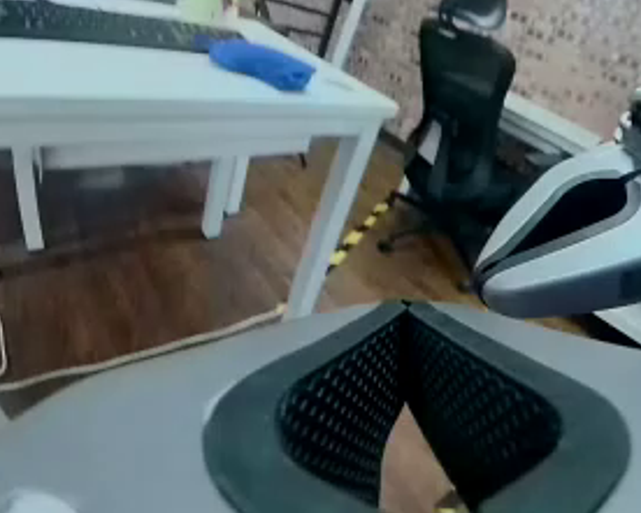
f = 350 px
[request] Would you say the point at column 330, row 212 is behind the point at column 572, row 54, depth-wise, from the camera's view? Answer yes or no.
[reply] no
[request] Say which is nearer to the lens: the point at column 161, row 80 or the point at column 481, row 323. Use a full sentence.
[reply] Of the point at column 161, row 80 and the point at column 481, row 323, nearest the camera position is the point at column 481, row 323.
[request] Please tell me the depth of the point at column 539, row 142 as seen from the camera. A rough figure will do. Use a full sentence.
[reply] By my estimate, the point at column 539, row 142 is 1502 millimeters from the camera.
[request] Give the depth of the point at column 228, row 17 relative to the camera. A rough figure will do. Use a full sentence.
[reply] The distance from the camera to the point at column 228, row 17 is 642 millimeters.
